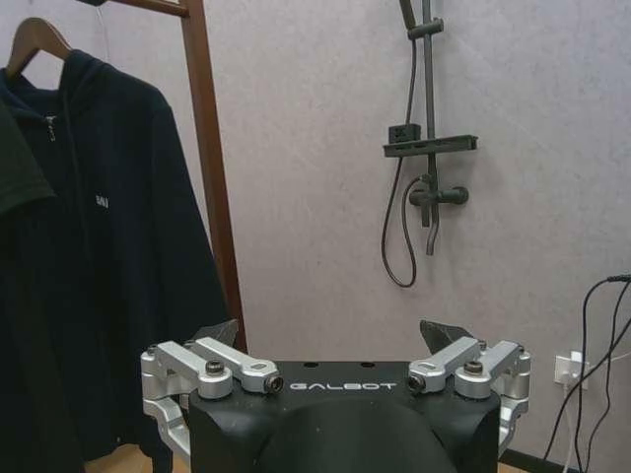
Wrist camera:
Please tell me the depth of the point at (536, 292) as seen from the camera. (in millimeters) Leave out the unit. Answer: 1202
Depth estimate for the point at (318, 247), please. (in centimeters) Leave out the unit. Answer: 162.3
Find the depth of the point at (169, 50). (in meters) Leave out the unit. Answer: 2.127
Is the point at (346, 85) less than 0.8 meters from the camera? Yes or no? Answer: no
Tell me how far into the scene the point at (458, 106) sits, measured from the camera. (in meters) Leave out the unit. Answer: 1.236
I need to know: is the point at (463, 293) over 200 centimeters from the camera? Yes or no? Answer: no
